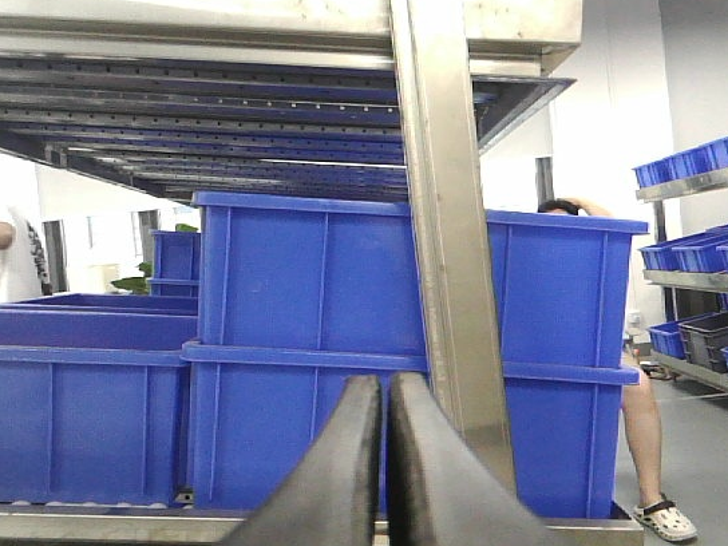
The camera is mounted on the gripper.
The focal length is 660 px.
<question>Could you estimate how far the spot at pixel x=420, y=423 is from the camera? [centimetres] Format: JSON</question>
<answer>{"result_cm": 9.7}</answer>
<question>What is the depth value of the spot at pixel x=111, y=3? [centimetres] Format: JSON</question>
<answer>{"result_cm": 69.9}</answer>
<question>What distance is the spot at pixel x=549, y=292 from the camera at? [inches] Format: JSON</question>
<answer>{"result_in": 28.2}</answer>
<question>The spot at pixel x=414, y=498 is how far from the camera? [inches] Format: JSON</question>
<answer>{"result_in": 3.2}</answer>
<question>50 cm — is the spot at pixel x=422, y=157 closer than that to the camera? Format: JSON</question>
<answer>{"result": false}</answer>
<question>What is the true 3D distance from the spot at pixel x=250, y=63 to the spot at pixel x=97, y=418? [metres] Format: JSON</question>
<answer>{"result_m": 0.433}</answer>
